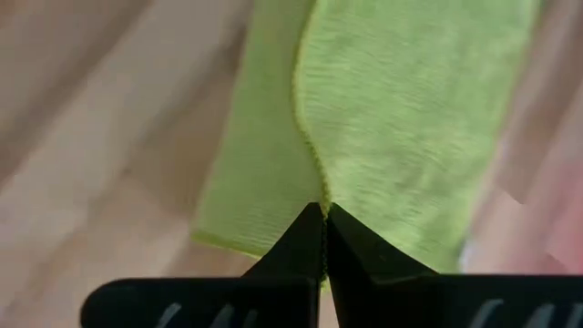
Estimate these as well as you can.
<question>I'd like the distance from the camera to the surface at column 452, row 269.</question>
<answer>Around 0.221 metres.</answer>
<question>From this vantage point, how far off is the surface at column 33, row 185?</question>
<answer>Maybe 0.141 metres.</answer>
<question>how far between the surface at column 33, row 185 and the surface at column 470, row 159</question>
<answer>Somewhere around 0.275 metres.</answer>
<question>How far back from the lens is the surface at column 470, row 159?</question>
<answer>About 0.224 metres from the camera.</answer>
